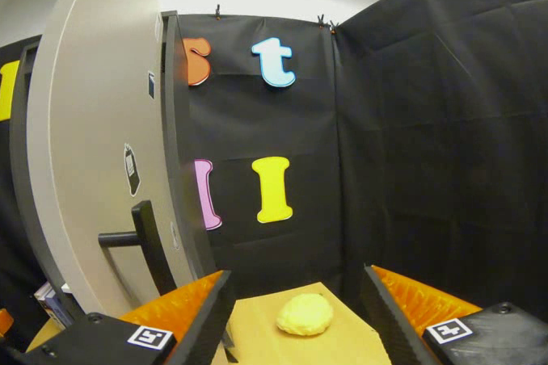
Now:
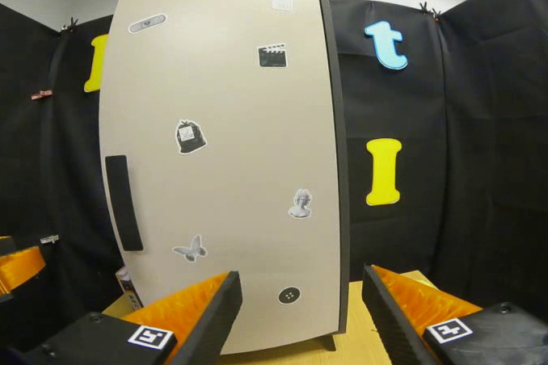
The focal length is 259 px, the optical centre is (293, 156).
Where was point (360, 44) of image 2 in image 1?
[245, 63]
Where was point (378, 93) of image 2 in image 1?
[264, 112]
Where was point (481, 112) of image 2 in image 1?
[371, 124]
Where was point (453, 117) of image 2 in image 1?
[344, 130]
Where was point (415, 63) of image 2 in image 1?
[304, 78]
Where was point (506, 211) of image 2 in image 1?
[403, 221]
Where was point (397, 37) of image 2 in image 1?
[286, 53]
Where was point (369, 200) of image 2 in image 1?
[261, 218]
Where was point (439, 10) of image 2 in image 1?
[337, 21]
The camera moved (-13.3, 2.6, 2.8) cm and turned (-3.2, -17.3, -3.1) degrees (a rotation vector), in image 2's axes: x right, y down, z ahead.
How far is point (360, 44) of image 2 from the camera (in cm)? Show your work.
Match in image 1: (245, 63)
Lens distortion: too large to triangulate
Depth by eye: about 88.3 cm
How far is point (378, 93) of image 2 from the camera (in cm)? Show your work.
Match in image 1: (264, 112)
Lens distortion: too large to triangulate
Depth by eye: about 92.2 cm
